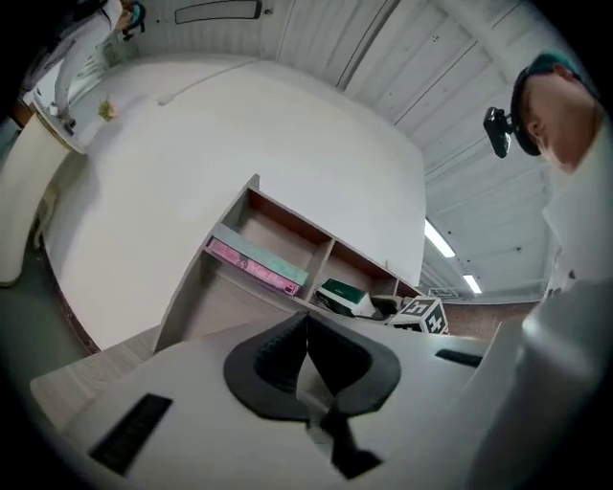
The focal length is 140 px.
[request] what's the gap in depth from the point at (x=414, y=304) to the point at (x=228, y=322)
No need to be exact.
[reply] 0.18 metres
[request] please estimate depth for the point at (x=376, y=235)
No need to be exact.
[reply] 0.67 metres
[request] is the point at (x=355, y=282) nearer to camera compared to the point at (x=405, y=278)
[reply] yes
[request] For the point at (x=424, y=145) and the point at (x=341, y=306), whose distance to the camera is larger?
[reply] the point at (x=424, y=145)
